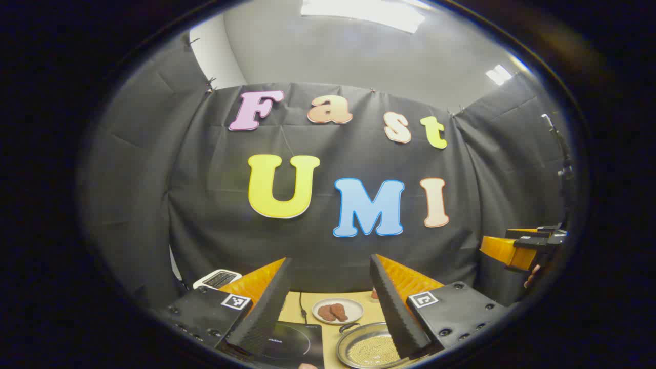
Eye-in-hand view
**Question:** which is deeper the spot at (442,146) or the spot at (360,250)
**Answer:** spot at (442,146)

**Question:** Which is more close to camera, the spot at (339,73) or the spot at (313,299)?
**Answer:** spot at (313,299)

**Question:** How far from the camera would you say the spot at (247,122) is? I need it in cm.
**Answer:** 83.6

